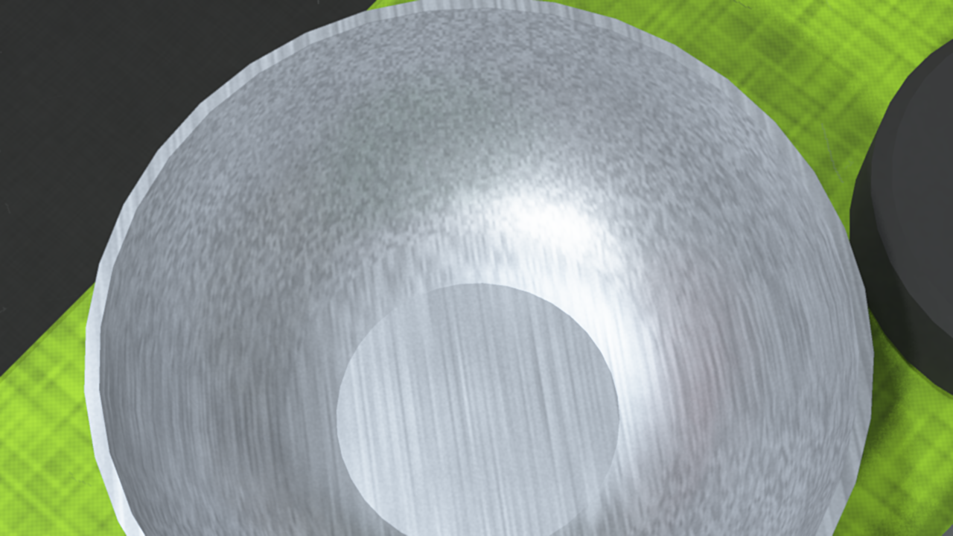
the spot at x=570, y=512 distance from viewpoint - 434 mm
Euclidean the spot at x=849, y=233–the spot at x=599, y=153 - 68 mm
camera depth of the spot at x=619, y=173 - 445 mm
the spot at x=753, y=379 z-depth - 427 mm
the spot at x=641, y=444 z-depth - 439 mm
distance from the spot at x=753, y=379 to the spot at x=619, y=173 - 59 mm
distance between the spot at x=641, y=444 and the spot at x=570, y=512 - 23 mm
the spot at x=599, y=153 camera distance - 445 mm
